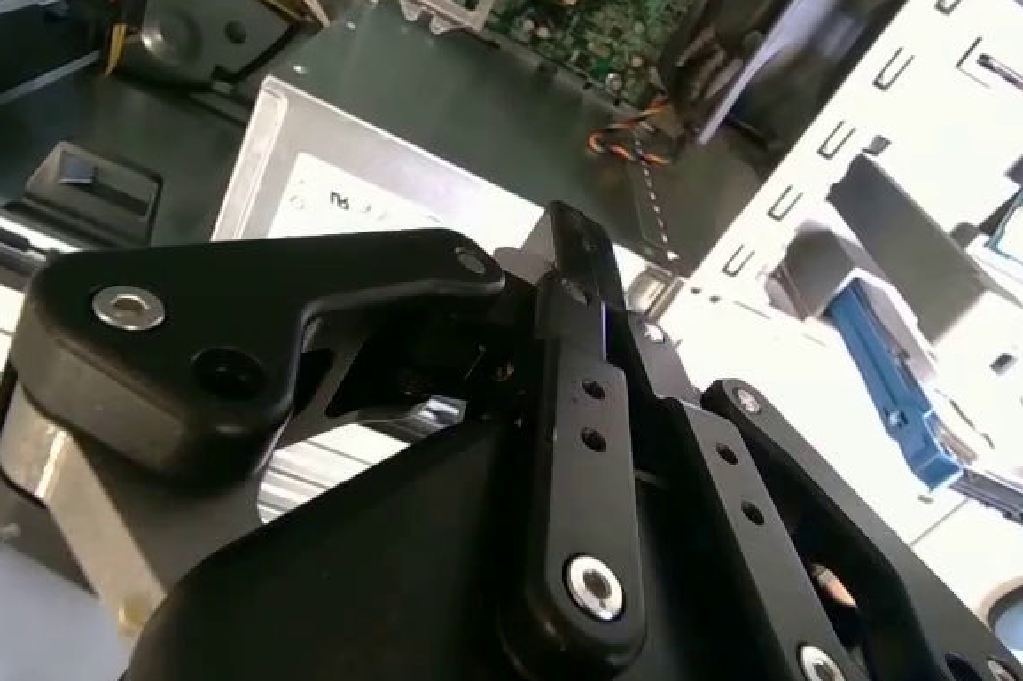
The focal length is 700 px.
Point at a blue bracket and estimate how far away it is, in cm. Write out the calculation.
Position in the image: (903, 405)
Edge pixels: (870, 398), (911, 377)
Apparent span = √((911 - 870)² + (398 - 377)²) = 46 px
Physical span ≈ 2.0 cm
Depth = focal length × physical span / apparent span = 700 × 2.0 / 46 = 30.4 cm
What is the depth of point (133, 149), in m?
0.295
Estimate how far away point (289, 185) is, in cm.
21.7
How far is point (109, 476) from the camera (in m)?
0.063
